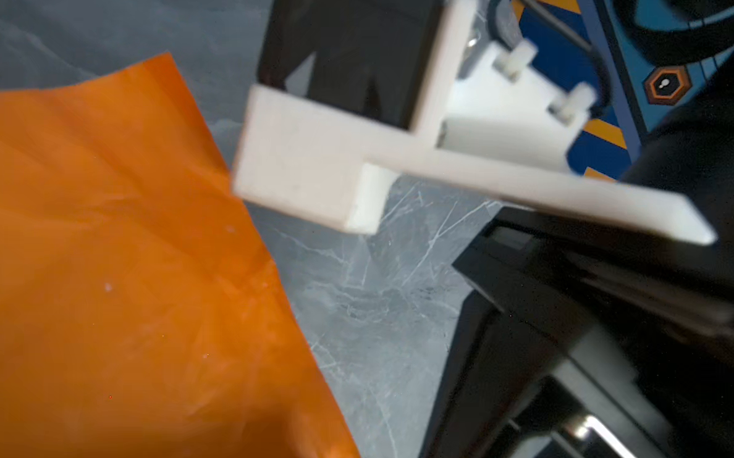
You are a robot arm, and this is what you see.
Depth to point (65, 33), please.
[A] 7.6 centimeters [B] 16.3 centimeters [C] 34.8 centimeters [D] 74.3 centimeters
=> B
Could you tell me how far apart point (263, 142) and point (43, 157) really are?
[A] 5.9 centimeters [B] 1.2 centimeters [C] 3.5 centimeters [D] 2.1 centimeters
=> C
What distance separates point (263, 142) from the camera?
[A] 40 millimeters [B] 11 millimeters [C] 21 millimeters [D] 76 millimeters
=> D
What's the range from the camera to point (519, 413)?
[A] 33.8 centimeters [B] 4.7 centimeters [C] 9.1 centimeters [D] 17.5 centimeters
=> C
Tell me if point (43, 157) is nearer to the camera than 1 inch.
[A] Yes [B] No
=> B
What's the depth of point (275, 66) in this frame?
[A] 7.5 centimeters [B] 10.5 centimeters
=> A
